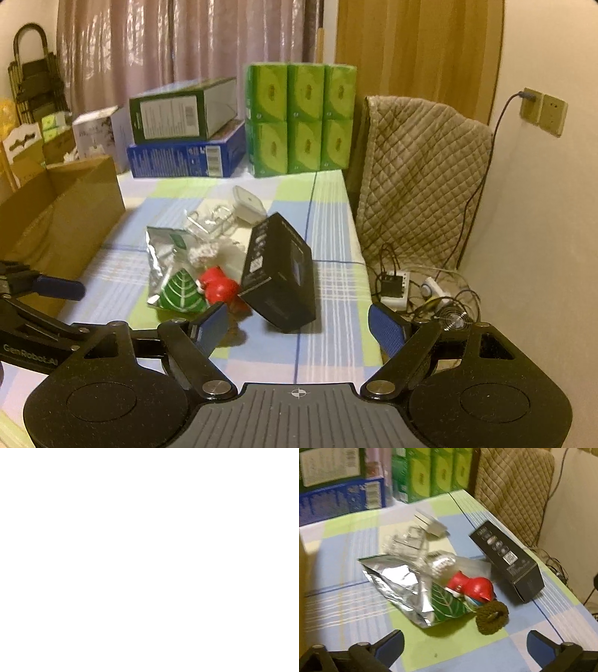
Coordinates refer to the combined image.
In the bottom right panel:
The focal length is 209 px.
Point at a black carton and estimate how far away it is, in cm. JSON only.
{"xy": [508, 566], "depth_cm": 28.5}
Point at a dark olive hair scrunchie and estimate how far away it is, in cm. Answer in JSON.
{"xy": [492, 619], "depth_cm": 28.7}
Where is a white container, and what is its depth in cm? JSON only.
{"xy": [430, 524], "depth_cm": 39.2}
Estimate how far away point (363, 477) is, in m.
0.431
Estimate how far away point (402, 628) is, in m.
0.275
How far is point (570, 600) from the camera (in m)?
0.348
